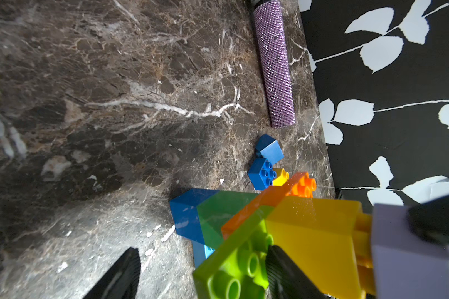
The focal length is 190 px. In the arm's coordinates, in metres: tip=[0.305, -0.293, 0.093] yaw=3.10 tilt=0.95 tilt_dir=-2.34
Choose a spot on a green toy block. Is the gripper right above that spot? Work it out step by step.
Green toy block: pixel (229, 277)
Where the gripper would land: (200, 253)
Error right in the image ≈ -0.004 m
Error up in the image ≈ -0.003 m
Image right, in the arm's axes = (cos(yaw), sin(yaw)) = (cos(3.10), sin(3.10)) = (-0.999, 0.042)
Image up, in the arm's axes = (-sin(yaw), cos(yaw)) = (-0.042, -0.999)
Move = error right * image right + error up * image up = -0.004 * (-0.999, 0.042) + (-0.003) * (-0.042, -0.999) = (0.004, 0.003) m
Target = tip + move = (0.305, -0.293) + (0.004, 0.003) = (0.309, -0.290) m
Length of the move = sqrt(0.004^2 + 0.003^2) = 0.005 m
Lined up (within 0.02 m)? 0.005 < 0.02, so yes
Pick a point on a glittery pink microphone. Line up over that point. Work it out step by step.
Glittery pink microphone: pixel (279, 116)
Where the gripper would land: (200, 253)
Error right in the image ≈ 0.230 m
Error up in the image ≈ 0.136 m
Image right, in the arm's axes = (cos(yaw), sin(yaw)) = (cos(3.10), sin(3.10)) = (-0.999, 0.042)
Image up, in the arm's axes = (-sin(yaw), cos(yaw)) = (-0.042, -0.999)
Move = error right * image right + error up * image up = 0.230 * (-0.999, 0.042) + 0.136 * (-0.042, -0.999) = (-0.235, -0.126) m
Target = tip + move = (0.305, -0.293) + (-0.235, -0.126) = (0.070, -0.419) m
Length of the move = sqrt((-0.235)^2 + (-0.126)^2) = 0.267 m
Lined up already (within 0.02 m)? 0.267 >= 0.02, so no
